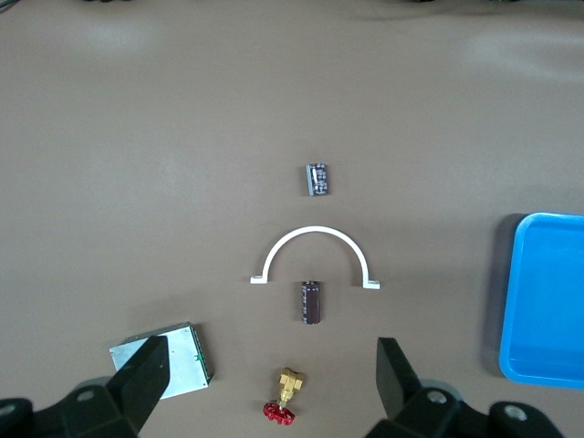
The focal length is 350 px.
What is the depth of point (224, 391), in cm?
57.3
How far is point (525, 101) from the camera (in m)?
0.55
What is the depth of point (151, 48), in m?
0.55
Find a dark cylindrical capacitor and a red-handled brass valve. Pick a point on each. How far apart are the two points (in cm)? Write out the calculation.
Dark cylindrical capacitor: pixel (312, 302), depth: about 54.0 cm
Red-handled brass valve: pixel (286, 398), depth: about 54.8 cm
Gap in the image plane: about 15.7 cm
Depth gap = 54.8 - 54.0 = 0.8 cm
Straight-line distance = sqrt(gap in the image plane^2 + depth gap^2) = sqrt(15.7^2 + 0.8^2) = 15.7 cm
